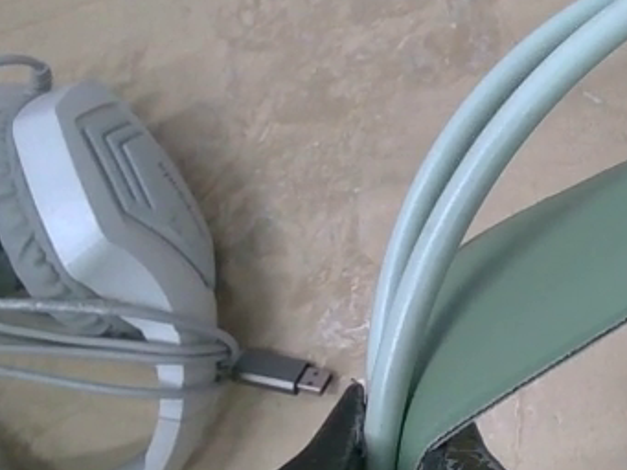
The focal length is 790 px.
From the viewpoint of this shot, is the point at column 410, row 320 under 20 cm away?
yes
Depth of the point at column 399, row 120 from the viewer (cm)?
I'd estimate 37.1 cm.
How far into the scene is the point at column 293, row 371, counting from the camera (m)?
The depth is 0.360 m.
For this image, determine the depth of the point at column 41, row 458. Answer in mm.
Roughly 422 mm from the viewpoint.
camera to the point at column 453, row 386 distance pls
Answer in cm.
11.0 cm from the camera.
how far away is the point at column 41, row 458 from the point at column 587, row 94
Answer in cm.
approx 32.1 cm
